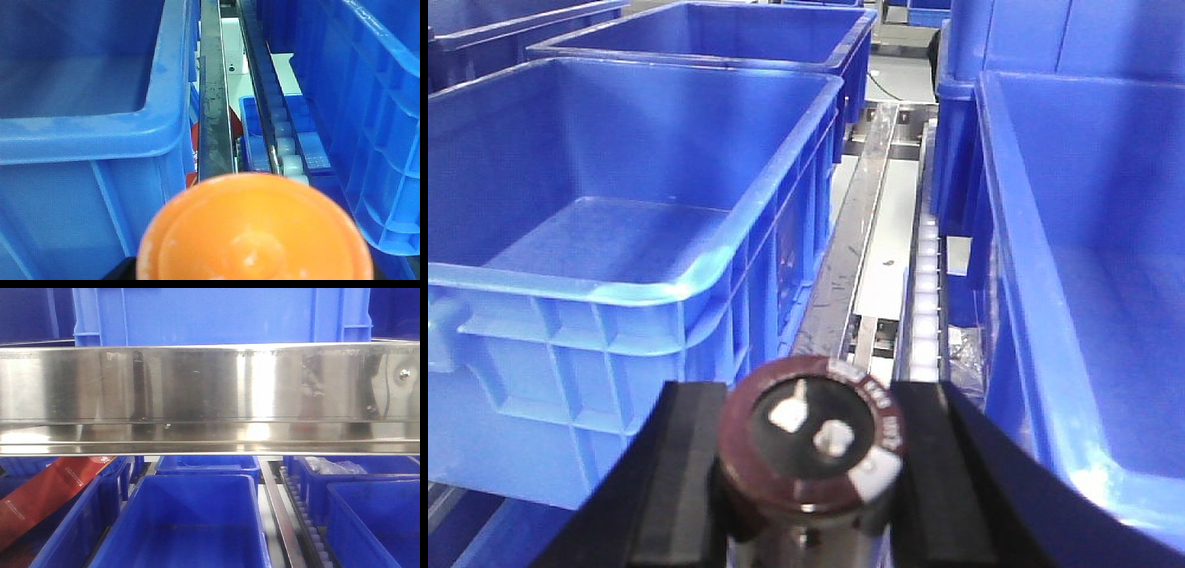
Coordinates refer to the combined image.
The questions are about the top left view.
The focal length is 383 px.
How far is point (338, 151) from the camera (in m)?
0.395
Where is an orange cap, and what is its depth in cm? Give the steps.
Position in the image: (255, 269)
Edge pixels: (137, 273), (372, 273)
Span in the image = 372 - 137 = 235 px
Real span ≈ 4.8 cm
Distance = focal length * real span / span in the image = 383 * 4.8 / 235 = 7.8 cm
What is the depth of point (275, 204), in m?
0.086
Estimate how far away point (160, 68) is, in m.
0.223
